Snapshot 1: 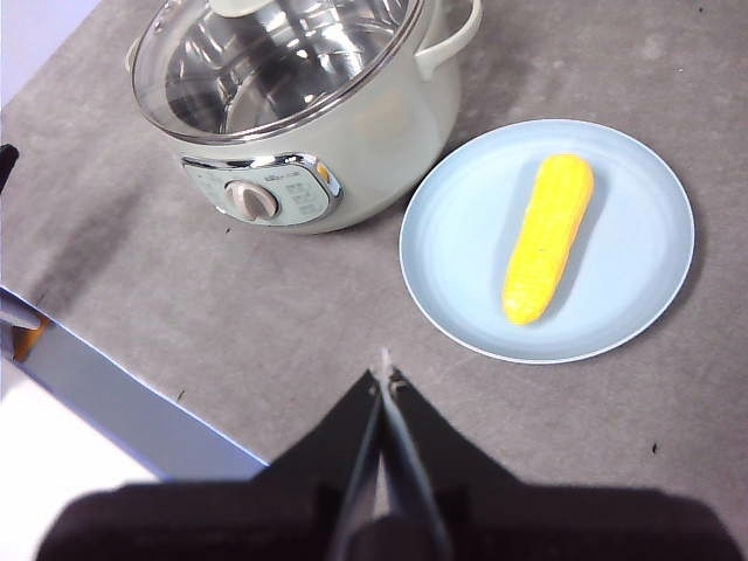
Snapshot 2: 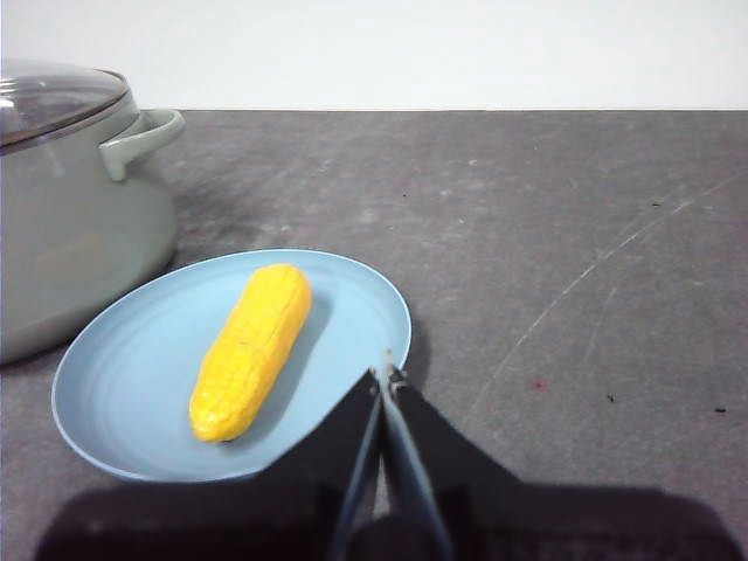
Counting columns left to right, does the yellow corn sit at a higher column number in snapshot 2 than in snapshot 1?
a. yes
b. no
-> b. no
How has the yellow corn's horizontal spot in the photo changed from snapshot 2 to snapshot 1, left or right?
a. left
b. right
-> b. right
